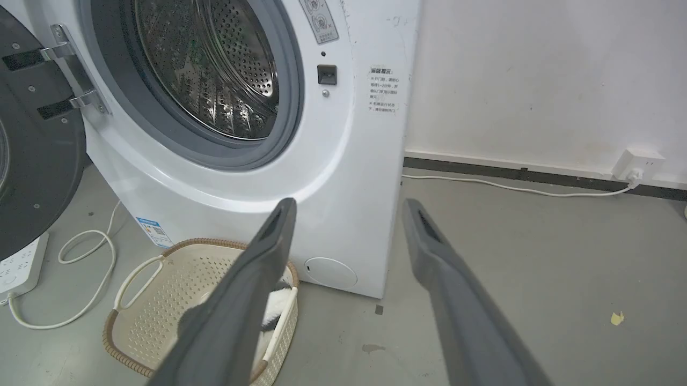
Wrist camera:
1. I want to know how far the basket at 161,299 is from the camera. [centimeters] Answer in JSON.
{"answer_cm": 52}
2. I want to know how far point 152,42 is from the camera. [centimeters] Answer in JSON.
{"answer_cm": 45}
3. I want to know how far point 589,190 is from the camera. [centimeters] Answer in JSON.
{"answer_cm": 81}
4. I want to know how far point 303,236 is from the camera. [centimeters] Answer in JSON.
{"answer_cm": 48}
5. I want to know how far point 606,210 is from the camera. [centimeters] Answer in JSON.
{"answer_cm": 76}
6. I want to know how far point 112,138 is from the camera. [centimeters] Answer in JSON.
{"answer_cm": 47}
